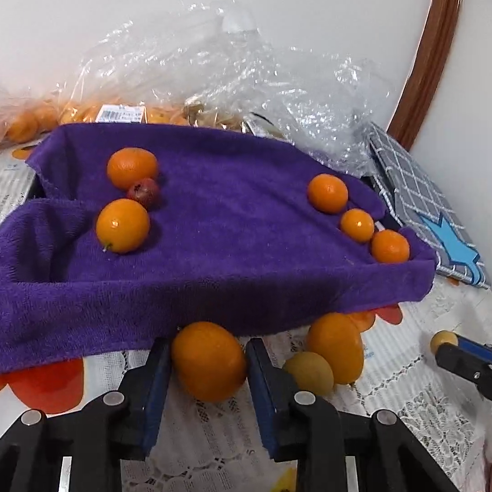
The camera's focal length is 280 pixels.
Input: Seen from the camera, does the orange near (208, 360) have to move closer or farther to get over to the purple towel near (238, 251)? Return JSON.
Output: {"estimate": "farther"}
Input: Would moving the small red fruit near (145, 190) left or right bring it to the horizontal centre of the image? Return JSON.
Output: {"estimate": "right"}
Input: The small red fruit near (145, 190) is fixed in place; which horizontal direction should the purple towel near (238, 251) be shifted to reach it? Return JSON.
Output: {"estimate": "left"}
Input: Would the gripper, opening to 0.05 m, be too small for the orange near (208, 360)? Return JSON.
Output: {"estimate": false}
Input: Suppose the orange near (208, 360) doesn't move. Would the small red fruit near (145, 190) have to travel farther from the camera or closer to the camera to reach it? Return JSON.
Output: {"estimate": "closer"}
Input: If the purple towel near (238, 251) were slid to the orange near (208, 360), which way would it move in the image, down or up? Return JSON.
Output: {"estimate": "down"}
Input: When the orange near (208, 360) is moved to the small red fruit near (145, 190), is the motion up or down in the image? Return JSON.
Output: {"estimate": "up"}
